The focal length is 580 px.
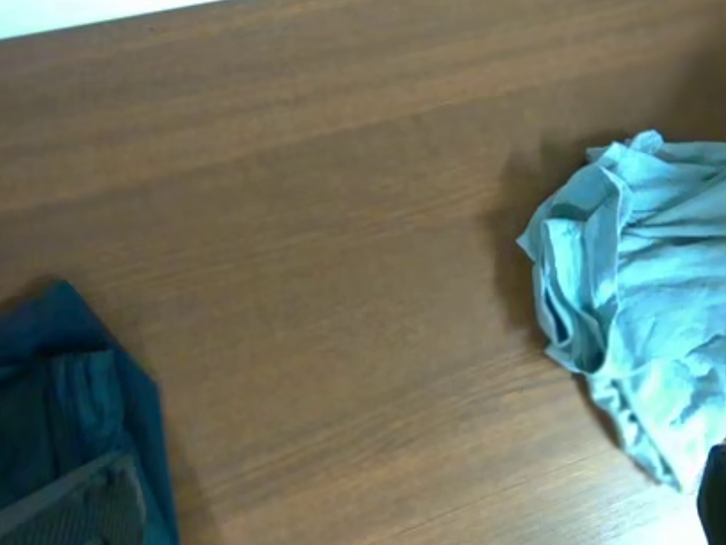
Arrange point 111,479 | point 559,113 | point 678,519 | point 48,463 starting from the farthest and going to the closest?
point 559,113, point 678,519, point 48,463, point 111,479

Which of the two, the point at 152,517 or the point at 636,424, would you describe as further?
the point at 636,424

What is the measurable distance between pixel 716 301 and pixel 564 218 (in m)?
0.159

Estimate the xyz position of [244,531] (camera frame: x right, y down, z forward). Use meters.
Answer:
(-0.088, 0.195, 0.445)

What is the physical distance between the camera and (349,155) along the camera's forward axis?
513 millimetres

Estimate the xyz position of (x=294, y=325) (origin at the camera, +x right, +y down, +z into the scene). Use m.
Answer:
(-0.054, 0.043, 0.479)

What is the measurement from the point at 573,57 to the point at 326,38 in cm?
24.2

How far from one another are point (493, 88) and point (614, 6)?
0.171 metres

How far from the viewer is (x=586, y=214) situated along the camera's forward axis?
49.3cm

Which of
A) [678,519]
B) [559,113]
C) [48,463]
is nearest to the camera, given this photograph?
[48,463]

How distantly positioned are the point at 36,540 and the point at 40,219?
0.465m

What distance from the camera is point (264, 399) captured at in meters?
0.466

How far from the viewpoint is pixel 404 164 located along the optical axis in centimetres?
51.5

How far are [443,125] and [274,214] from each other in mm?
173

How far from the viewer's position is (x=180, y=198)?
494 millimetres

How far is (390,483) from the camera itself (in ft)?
1.506

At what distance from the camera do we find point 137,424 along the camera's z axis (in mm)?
439

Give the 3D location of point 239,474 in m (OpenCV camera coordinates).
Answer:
(-0.093, 0.154, 0.453)

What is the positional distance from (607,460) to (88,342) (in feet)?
1.403

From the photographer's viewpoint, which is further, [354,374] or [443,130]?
[443,130]

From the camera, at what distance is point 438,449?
467 mm

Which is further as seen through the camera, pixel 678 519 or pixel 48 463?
pixel 678 519

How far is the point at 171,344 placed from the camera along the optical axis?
0.470 metres
